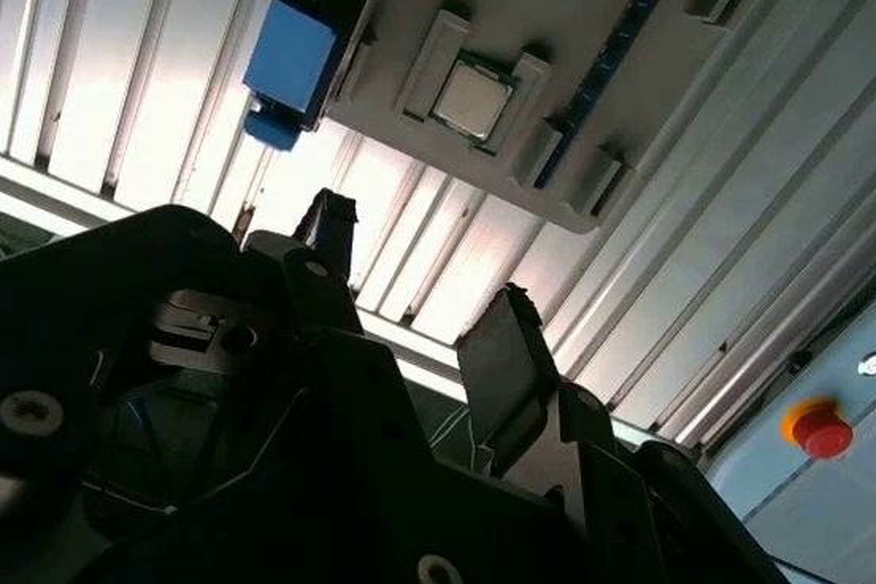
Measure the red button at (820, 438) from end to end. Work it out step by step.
Real size ≈ 3.7 cm
Endpoints: (801, 401), (831, 459)
Size in pixels = √((831 - 801)² + (459 - 401)²) = 65 px
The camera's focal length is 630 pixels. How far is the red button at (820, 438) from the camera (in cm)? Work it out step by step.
Distance from the camera = focal length × real size / size in pixels = 630 × 3.7 / 65 = 35.9 cm
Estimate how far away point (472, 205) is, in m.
0.374
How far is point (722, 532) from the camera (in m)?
0.100
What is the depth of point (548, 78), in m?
0.321
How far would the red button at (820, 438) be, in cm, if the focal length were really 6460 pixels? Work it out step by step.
Distance from the camera = focal length × real size / size in pixels = 6460 × 3.7 / 65 = 367.7 cm
